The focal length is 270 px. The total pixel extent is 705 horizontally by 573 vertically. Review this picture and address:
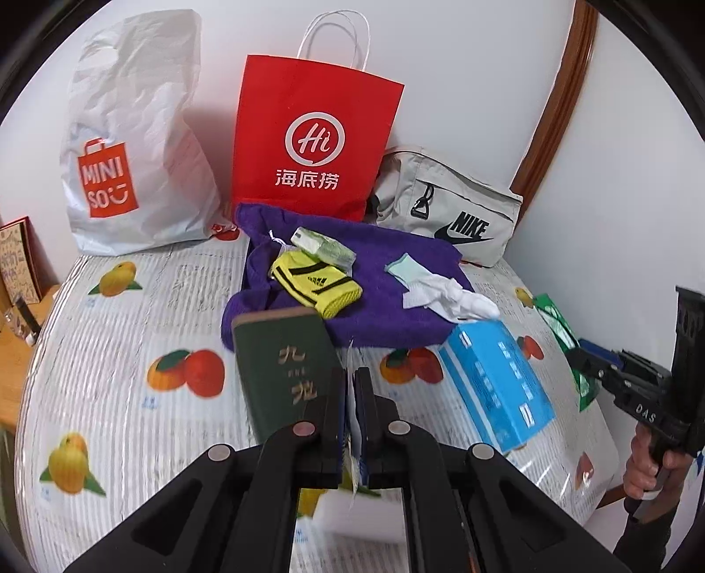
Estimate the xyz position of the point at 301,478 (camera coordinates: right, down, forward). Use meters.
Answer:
(-0.012, 0.046, 0.061)

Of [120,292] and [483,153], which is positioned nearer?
[120,292]

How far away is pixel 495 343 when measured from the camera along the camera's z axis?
283 millimetres

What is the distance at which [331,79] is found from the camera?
0.268 meters

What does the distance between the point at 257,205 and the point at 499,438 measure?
44.3cm

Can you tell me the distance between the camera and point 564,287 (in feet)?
1.815

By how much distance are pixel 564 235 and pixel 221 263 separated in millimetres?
791

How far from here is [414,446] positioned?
0.064m

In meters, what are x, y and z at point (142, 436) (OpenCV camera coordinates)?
(-0.182, 0.115, 0.167)

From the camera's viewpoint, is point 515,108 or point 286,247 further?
point 515,108

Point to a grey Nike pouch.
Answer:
[454, 206]

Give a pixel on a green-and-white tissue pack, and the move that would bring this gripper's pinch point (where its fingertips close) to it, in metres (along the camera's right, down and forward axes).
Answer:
[323, 247], offset (-0.028, -0.102, 0.178)

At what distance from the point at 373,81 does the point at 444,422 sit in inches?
17.66

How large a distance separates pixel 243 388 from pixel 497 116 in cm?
73.7

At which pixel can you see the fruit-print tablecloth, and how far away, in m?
(132, 335), 0.227 m

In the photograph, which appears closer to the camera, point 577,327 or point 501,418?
point 501,418

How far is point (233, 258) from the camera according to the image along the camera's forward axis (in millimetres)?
350

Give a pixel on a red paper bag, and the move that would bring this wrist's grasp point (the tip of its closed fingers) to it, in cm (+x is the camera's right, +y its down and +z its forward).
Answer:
(312, 137), offset (-5.0, -27.3, 19.7)

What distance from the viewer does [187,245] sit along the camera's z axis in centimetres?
34.4

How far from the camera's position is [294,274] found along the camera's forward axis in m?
0.308

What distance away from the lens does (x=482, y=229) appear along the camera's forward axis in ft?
1.564

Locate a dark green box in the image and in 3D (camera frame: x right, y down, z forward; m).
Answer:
[286,374], at (-0.045, 0.050, 0.190)

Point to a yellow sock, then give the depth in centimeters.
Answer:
[315,282], 30.9 centimeters
